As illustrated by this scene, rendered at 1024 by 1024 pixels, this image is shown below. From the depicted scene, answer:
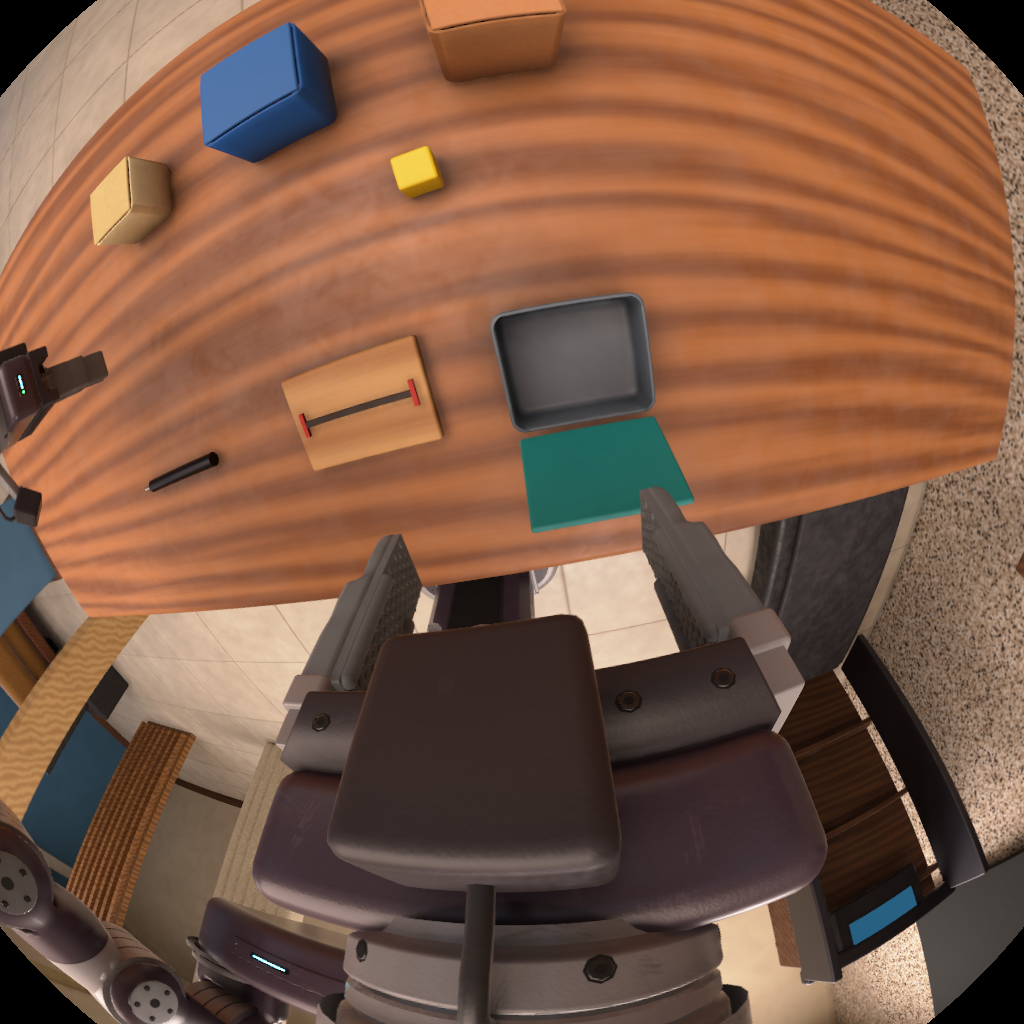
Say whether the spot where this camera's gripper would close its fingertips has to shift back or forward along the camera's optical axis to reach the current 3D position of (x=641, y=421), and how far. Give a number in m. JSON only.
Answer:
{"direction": "forward", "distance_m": 0.118}

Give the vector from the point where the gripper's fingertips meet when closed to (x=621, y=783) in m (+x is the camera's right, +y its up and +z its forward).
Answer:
(0.012, -0.029, -0.110)

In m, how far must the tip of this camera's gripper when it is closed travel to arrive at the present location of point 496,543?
0.231

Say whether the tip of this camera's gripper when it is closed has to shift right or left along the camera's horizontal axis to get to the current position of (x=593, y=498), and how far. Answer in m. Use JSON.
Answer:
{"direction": "right", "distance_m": 0.046}

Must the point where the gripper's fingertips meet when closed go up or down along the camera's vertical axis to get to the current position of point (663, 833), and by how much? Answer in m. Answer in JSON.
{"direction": "down", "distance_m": 0.032}

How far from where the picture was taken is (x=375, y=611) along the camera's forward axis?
0.117m

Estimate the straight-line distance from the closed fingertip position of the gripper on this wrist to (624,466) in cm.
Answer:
12.5

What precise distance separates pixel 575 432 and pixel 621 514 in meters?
0.079

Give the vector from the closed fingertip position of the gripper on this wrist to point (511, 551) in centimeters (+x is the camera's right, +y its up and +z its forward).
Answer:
(-0.5, -2.7, 23.4)

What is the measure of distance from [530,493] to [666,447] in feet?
0.326

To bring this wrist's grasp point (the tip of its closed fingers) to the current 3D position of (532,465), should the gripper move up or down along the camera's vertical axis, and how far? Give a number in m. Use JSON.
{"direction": "up", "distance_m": 0.043}

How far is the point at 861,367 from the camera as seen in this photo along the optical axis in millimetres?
281

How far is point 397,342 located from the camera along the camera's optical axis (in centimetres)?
28.1

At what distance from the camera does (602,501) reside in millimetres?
240

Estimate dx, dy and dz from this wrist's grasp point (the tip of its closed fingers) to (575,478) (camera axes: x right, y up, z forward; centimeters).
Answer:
(3.7, 3.3, 9.7)

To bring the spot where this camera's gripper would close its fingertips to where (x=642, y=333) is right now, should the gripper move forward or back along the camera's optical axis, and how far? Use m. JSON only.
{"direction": "forward", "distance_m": 0.098}

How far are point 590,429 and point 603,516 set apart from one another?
0.257ft

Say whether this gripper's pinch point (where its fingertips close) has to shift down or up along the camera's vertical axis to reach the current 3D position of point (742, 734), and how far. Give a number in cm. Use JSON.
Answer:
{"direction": "down", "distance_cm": 2.5}

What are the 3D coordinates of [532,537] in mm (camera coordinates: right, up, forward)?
(20, -25, 383)

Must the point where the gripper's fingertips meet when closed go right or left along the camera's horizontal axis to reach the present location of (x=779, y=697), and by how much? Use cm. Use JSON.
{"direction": "right", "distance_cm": 5.0}
